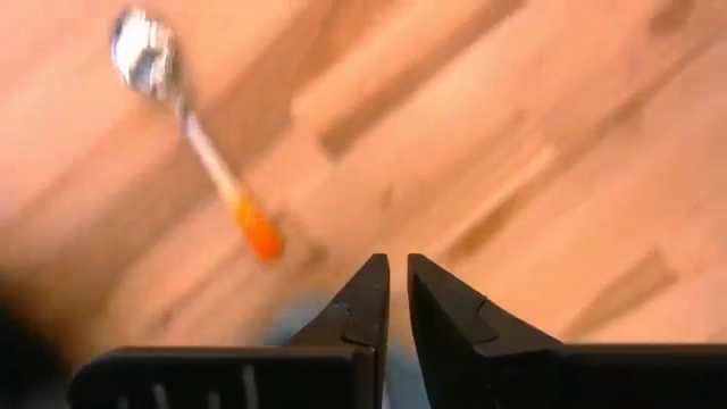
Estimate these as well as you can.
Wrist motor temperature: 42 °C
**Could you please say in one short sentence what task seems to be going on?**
The gripper is over a wooden surface with a spoon on it, perhaps to pick something up, but the exact task isn't clear.

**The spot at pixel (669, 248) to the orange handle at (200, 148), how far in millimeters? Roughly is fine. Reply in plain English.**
The segment joining the spot at pixel (669, 248) and the orange handle at (200, 148) has a length of 319mm.

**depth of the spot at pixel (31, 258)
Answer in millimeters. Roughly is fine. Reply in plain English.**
The depth at the spot at pixel (31, 258) is 220mm.

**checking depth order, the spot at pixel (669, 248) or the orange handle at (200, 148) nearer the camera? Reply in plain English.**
The nearer to the camera, of the spot at pixel (669, 248) and the orange handle at (200, 148), is the orange handle at (200, 148).

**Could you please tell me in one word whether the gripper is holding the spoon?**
No

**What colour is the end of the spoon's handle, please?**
The end of the spoon's handle is orange.

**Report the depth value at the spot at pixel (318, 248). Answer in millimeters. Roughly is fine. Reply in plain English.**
The spot at pixel (318, 248) appears at a camera distance of 234mm.

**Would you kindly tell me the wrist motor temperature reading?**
The wrist motor temperature reads 42 °C.

